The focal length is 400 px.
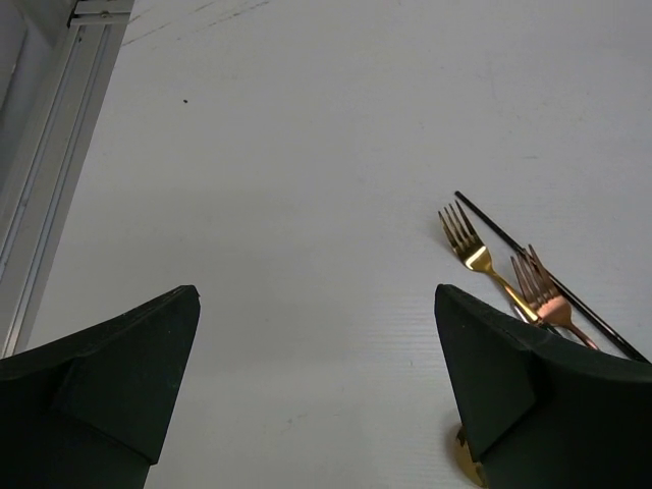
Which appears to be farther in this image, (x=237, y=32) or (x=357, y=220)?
(x=237, y=32)

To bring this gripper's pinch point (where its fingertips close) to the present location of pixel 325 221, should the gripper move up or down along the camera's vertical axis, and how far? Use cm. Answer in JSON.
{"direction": "up", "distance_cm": 3.9}

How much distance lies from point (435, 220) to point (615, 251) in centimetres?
14.1

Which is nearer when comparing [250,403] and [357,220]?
[250,403]

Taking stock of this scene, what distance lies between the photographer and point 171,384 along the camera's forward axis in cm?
12.6

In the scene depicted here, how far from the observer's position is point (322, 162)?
13.70 inches

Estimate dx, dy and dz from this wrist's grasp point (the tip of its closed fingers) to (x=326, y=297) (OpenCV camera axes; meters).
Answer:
(0.004, 0.020, 0.150)

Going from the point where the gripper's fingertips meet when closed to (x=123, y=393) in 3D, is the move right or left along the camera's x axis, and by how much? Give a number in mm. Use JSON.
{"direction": "left", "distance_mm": 45}

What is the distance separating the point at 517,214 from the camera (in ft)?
1.060

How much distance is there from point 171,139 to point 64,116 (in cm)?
13.5

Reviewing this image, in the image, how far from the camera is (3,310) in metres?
0.322

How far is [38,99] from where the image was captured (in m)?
0.416

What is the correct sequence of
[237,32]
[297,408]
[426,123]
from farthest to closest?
[237,32]
[426,123]
[297,408]

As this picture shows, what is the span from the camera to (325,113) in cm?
37.0

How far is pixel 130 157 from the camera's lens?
0.356 meters

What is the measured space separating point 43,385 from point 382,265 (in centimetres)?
25.6

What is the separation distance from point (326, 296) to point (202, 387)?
0.108m

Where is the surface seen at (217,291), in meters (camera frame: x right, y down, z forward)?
(-0.085, 0.032, 0.303)

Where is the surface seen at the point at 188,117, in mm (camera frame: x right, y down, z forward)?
(-131, -124, 373)

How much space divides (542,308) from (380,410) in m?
0.138

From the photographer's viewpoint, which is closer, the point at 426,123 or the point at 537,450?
the point at 537,450

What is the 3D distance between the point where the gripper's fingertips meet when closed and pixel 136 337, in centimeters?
6.4

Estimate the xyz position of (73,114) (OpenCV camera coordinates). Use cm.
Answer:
(-25.9, -13.8, 40.1)

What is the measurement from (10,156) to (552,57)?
0.548 m

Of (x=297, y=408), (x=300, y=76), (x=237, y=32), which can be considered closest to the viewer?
(x=297, y=408)

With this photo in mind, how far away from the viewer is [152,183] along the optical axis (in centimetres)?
34.4

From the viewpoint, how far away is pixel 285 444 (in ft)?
0.854
